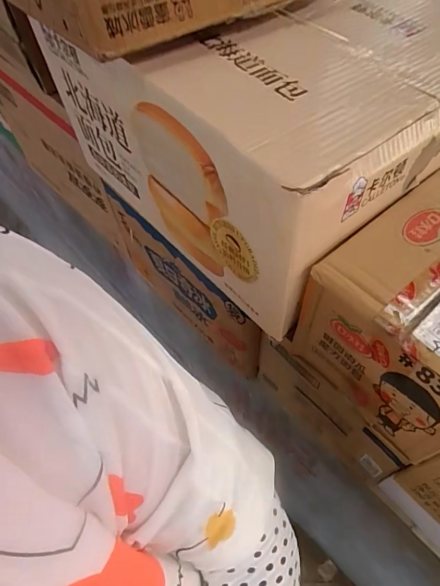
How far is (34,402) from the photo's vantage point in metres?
0.162

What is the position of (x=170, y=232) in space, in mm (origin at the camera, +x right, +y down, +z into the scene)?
(-55, -69, 497)

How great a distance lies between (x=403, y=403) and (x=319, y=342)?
0.342 feet

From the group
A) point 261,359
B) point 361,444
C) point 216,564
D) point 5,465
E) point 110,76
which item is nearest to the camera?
point 5,465

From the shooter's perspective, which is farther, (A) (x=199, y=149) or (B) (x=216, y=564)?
(A) (x=199, y=149)

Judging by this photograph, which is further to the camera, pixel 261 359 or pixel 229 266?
pixel 261 359

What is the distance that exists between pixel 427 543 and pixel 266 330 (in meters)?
0.402

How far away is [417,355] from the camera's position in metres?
0.277

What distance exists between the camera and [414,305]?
296 mm

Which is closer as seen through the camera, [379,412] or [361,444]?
[379,412]

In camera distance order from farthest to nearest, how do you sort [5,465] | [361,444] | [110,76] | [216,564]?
[361,444] → [110,76] → [216,564] → [5,465]

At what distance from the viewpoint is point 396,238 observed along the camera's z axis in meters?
0.340

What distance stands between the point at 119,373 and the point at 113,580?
4.11 inches

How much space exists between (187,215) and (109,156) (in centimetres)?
15.3

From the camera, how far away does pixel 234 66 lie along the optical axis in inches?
14.02

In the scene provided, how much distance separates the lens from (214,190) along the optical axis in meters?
0.346

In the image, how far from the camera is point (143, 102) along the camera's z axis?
1.182 feet

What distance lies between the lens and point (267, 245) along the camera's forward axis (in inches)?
12.92

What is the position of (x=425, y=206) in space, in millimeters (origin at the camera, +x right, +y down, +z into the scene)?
(203, -83, 364)

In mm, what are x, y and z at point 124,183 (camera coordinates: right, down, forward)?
(-112, -131, 522)

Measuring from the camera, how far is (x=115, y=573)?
18.8 centimetres

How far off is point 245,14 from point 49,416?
14.23 inches

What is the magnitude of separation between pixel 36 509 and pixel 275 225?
23.2cm
